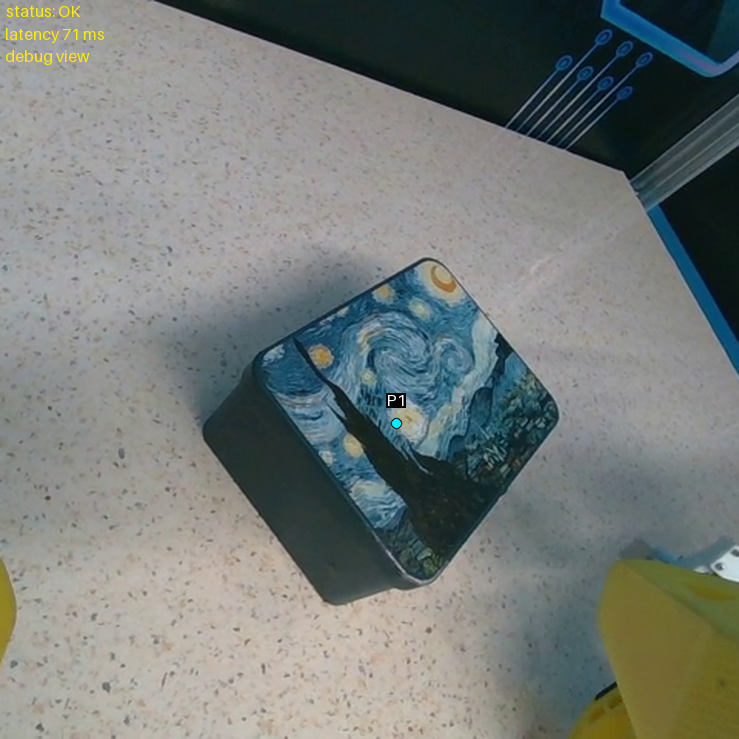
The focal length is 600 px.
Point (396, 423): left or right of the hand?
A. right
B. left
A
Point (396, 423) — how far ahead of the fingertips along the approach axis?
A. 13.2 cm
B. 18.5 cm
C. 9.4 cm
B
